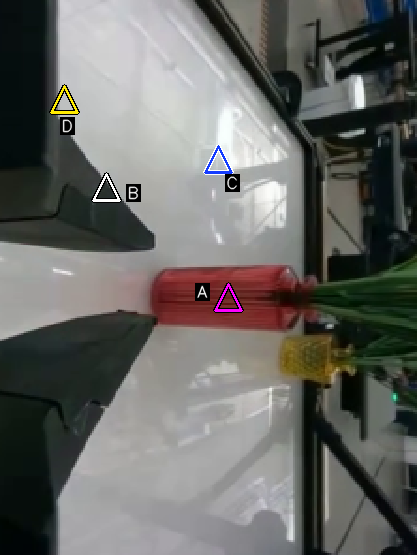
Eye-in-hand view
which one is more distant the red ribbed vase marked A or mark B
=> The red ribbed vase marked A
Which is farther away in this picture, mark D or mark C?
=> Mark C
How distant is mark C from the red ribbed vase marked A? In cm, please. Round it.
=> About 22 centimetres
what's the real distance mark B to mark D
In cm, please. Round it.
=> About 23 centimetres
